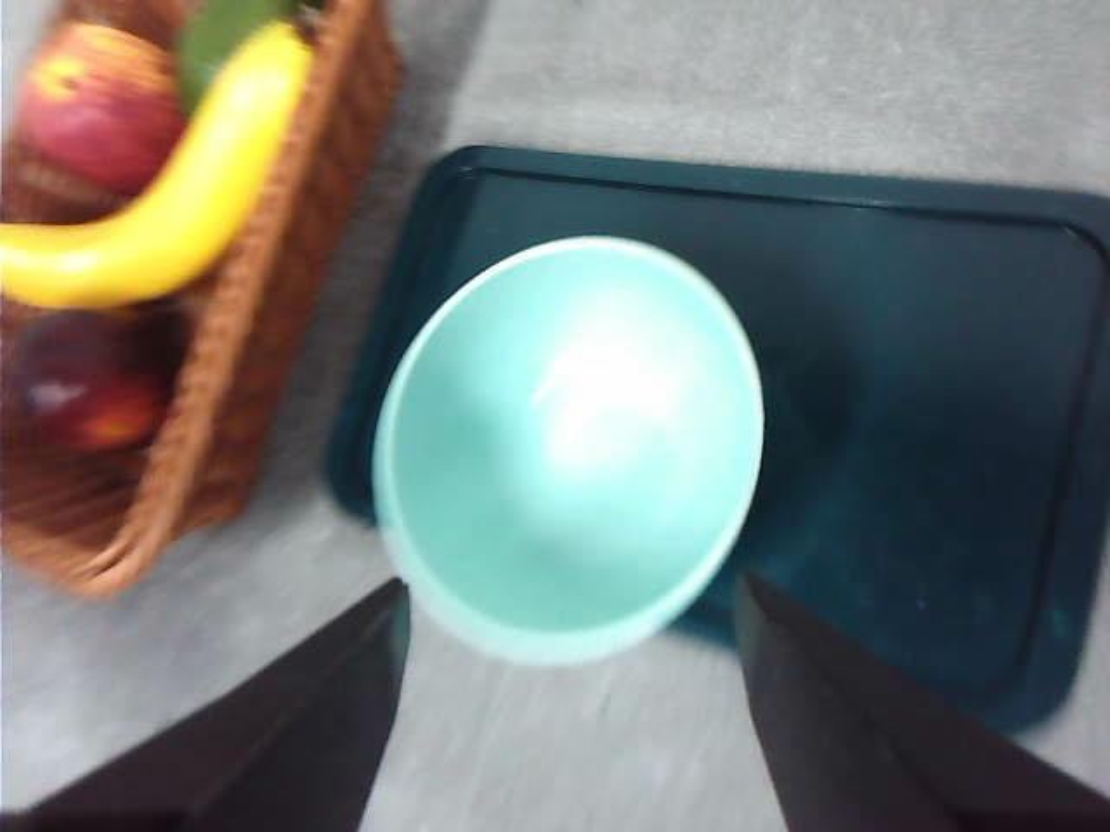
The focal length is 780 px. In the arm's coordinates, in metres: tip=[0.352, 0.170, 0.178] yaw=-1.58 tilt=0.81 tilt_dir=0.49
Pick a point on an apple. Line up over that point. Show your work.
Apple: pixel (103, 110)
Going straight down, the gripper lands at: (772, 640)
Error right in the picture ~ -0.248 m
Error up in the picture ~ 0.215 m
Picture right, in the arm's axes = (cos(yaw), sin(yaw)) = (cos(-1.58), sin(-1.58)) = (-0.009, -1.000)
Picture up, in the arm's axes = (-sin(yaw), cos(yaw)) = (1.000, -0.009)
Move = error right * picture right + error up * picture up = -0.248 * (-0.009, -1.000) + 0.215 * (1.000, -0.009) = (0.217, 0.246) m
Goal = tip + move = (0.352, 0.170) + (0.217, 0.246) = (0.569, 0.416) m
Distance to move = sqrt(0.217**2 + 0.246**2) = 0.328 m
Lined up before the move (within 0.02 m)? 0.328 >= 0.02, so no
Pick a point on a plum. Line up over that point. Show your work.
Plum: pixel (78, 383)
Going straight down, the gripper lands at: (772, 640)
Error right in the picture ~ -0.246 m
Error up in the picture ~ 0.095 m
Picture right, in the arm's axes = (cos(yaw), sin(yaw)) = (cos(-1.58), sin(-1.58)) = (-0.009, -1.000)
Picture up, in the arm's axes = (-sin(yaw), cos(yaw)) = (1.000, -0.009)
Move = error right * picture right + error up * picture up = -0.246 * (-0.009, -1.000) + 0.095 * (1.000, -0.009) = (0.097, 0.245) m
Goal = tip + move = (0.352, 0.170) + (0.097, 0.245) = (0.449, 0.415) m
Distance to move = sqrt(0.097**2 + 0.245**2) = 0.264 m
Lined up before the move (within 0.02 m)? 0.264 >= 0.02, so no
